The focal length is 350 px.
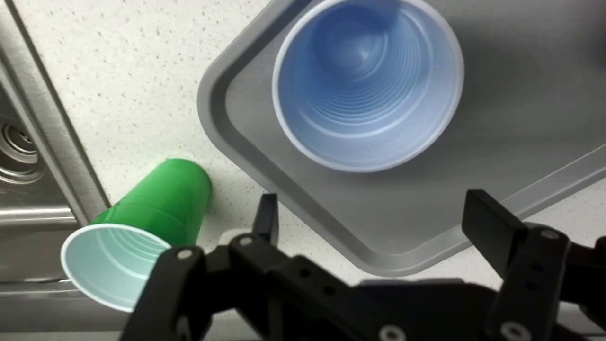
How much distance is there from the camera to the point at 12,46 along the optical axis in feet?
0.933

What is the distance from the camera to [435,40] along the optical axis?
6.66 inches

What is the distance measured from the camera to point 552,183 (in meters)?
0.329

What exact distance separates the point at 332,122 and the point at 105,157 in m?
0.245

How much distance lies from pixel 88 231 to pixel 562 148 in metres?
0.397

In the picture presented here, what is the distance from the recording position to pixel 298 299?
0.086 metres

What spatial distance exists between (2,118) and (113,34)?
32.6cm

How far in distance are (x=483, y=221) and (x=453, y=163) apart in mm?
196

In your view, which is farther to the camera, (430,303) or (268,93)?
(268,93)

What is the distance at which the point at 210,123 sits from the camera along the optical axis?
0.297 m

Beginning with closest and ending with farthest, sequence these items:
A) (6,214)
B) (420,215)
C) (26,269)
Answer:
(420,215), (26,269), (6,214)

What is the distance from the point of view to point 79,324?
1.591 feet

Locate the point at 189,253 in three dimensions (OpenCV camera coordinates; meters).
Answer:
(-0.037, 0.027, 0.108)

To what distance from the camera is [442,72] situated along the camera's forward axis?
0.580 feet

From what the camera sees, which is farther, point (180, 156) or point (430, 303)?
point (180, 156)

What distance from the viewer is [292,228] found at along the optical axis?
38.0 cm

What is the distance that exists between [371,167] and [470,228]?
59 mm

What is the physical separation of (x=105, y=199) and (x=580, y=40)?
17.98 inches

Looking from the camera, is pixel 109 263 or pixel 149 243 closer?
pixel 109 263

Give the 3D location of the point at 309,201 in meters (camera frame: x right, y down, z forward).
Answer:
(0.004, 0.036, 0.351)

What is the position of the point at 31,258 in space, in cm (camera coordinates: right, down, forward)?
(-38.4, 12.9, 48.4)

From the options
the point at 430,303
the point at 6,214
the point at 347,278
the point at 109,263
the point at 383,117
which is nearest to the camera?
the point at 430,303

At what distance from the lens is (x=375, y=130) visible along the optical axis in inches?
8.50
